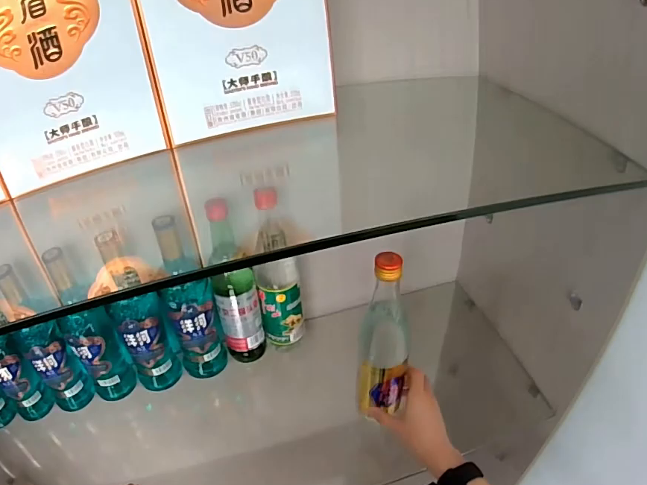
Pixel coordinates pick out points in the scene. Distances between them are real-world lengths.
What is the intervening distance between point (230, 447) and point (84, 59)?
755 mm

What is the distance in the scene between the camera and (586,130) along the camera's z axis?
1.593 ft

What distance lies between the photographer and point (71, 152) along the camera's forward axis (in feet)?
1.28

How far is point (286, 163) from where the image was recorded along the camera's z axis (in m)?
0.48

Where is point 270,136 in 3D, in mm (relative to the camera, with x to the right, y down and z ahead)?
(-52, -110, 464)

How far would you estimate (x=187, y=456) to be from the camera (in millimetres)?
811

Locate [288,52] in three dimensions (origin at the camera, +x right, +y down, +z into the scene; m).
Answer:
(-0.027, -0.186, 0.418)

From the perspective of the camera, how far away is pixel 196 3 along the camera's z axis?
1.186 ft

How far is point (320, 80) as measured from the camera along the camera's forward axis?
0.44 metres

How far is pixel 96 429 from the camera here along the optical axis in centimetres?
69.0

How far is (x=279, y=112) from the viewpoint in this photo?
44.9 centimetres

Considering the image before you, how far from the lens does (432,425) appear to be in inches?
20.03

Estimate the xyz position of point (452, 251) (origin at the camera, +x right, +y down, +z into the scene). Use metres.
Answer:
(0.258, 0.012, 0.892)
